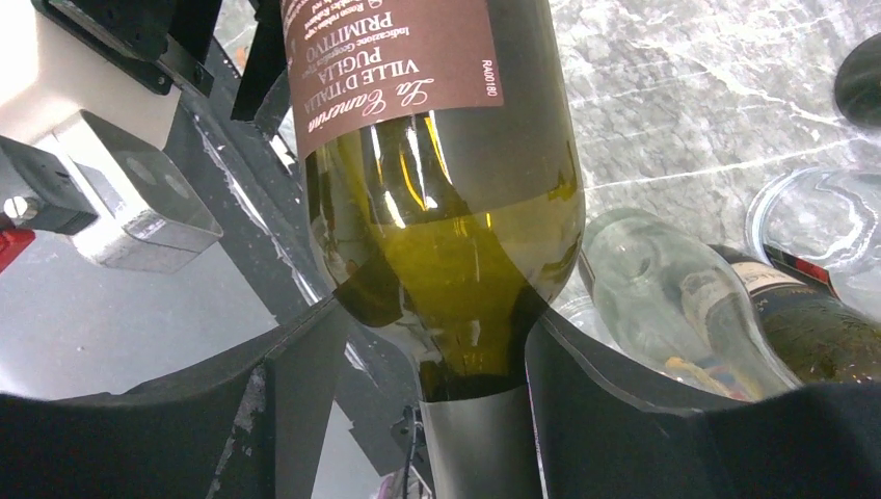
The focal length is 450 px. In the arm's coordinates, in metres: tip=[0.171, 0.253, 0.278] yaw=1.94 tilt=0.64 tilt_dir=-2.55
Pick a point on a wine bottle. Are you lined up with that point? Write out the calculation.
Wine bottle: pixel (432, 122)
Where the gripper would land if lowered straight down: (431, 304)
Offset right in the image ≈ 0.010 m
Offset up in the image ≈ 0.056 m
Image right, in the arm's axes = (cos(yaw), sin(yaw)) = (cos(1.94), sin(1.94)) = (-0.361, 0.933)
Image up, in the arm's axes = (-sin(yaw), cos(yaw)) = (-0.933, -0.361)
Move = offset right × image right + offset up × image up = 0.010 × (-0.361, 0.933) + 0.056 × (-0.933, -0.361) = (-0.056, -0.011) m
New position = tip + move = (0.171, 0.253) + (-0.056, -0.011) = (0.115, 0.242) m
Length of the move = √((-0.056)² + (-0.011)²) = 0.057 m
Lined up (within 0.02 m)? 0.057 ≥ 0.02, so no
